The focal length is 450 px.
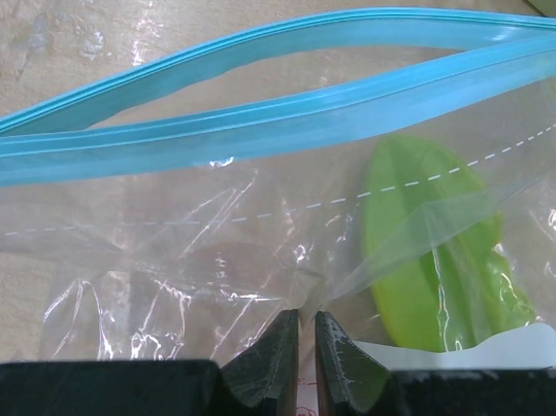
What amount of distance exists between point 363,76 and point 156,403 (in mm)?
190

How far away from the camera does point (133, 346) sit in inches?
7.69

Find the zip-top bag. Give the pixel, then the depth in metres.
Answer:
[177, 251], 0.197 metres

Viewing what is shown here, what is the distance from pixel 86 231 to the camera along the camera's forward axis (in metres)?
0.193

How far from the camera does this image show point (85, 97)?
4.73 inches

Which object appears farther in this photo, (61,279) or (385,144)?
(61,279)

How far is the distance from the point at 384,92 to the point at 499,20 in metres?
0.091

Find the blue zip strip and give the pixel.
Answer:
(281,107)

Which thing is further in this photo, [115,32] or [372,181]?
[115,32]

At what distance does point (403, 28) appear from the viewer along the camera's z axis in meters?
0.154

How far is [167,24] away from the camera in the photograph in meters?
0.200

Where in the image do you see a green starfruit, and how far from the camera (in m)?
(430,251), 0.161 m

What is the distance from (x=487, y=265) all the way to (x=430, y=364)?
47mm

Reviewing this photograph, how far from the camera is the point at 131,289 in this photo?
7.73 inches

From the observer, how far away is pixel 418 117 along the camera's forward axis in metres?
0.099

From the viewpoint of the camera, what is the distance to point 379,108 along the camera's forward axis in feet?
0.302

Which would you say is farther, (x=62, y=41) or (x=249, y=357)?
(x=62, y=41)

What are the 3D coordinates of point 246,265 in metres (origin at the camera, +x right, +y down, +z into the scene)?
(-0.014, 0.025, 0.199)

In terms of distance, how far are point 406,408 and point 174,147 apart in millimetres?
76

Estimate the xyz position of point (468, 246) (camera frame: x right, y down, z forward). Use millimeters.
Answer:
(70, 14, 160)
